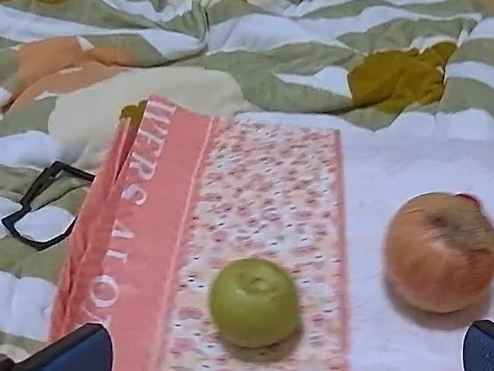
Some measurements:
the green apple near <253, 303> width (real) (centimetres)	5.2
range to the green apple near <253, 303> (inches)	12.0
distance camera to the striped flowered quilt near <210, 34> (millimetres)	965
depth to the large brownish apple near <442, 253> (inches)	12.0
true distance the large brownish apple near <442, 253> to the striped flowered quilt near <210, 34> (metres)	0.766
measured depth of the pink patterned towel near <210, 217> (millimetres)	409
